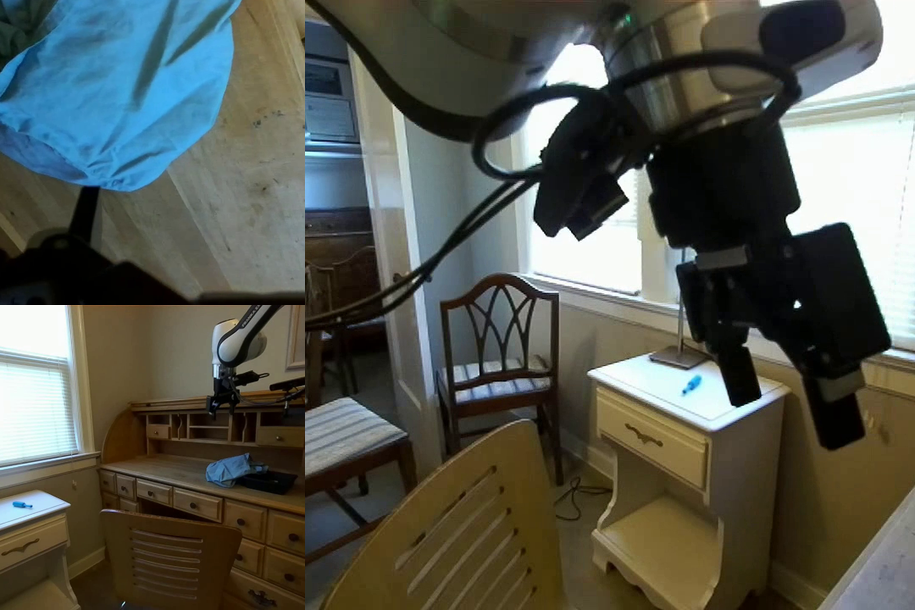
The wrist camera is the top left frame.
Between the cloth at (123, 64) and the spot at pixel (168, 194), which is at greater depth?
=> the spot at pixel (168, 194)
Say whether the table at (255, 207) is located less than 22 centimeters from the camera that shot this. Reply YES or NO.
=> NO
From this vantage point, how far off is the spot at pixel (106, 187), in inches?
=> ~18.8 inches
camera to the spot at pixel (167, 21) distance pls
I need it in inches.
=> ~14.6 inches
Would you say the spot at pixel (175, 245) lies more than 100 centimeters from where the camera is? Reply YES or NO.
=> NO
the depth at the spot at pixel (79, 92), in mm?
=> ~377 millimeters
